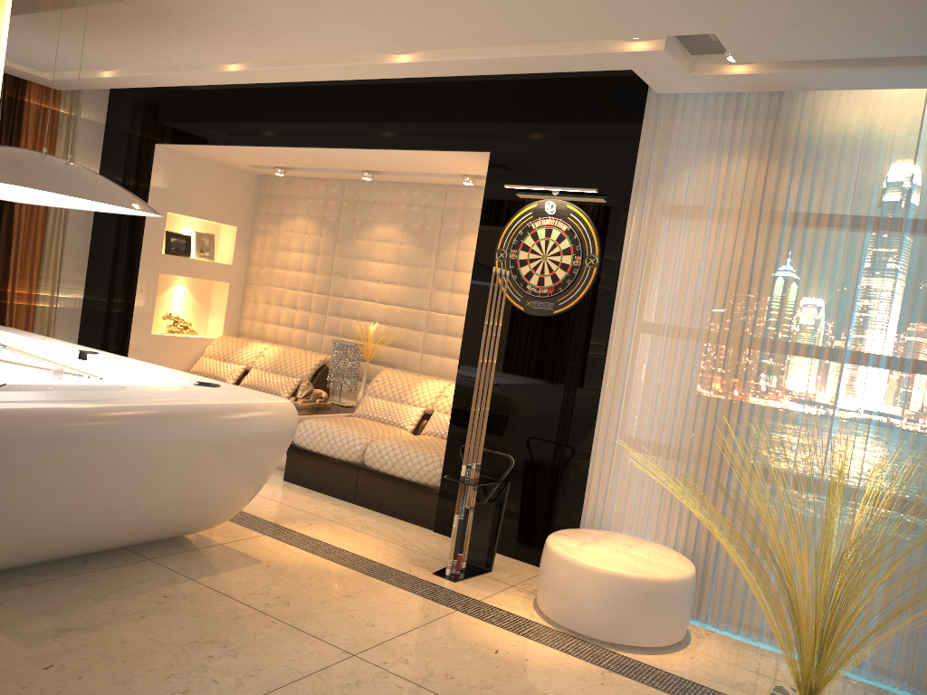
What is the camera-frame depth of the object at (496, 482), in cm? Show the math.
Edges: (483, 448), (483, 504)
Actual size across the view ≈ 30.1 cm
Size in the image = 504 - 448 = 56 px
Focal length ≈ 800 px
Distance from the camera = focal length × actual size / size in the image = 800 × 30.1 / 56 = 430.0 cm
